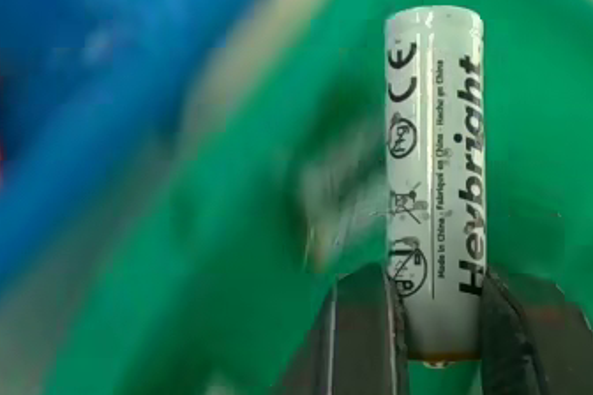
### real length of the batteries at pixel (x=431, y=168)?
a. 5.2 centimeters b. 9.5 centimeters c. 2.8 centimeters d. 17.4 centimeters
a

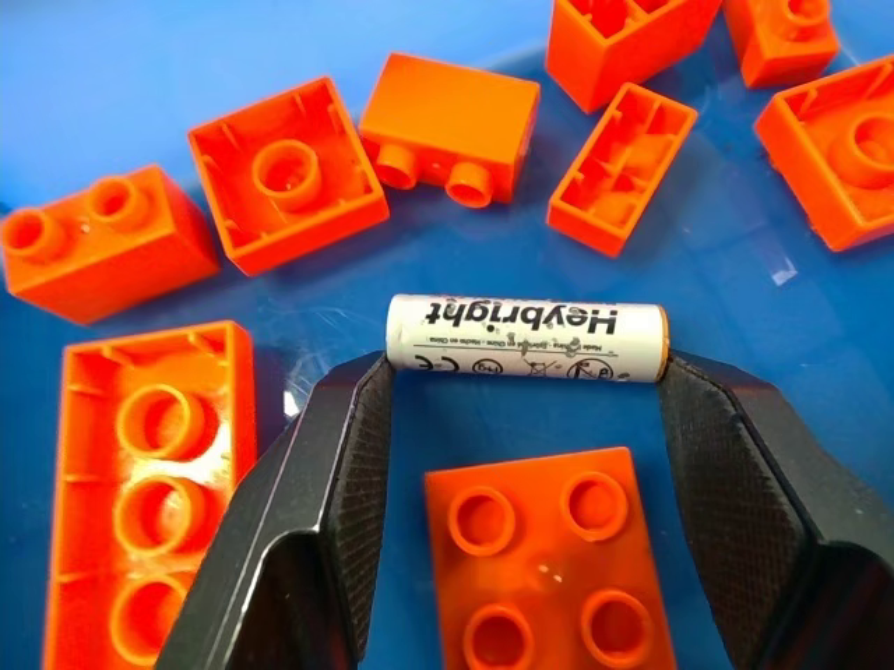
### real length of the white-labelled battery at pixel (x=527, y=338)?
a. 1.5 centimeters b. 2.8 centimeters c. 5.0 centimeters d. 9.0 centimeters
c

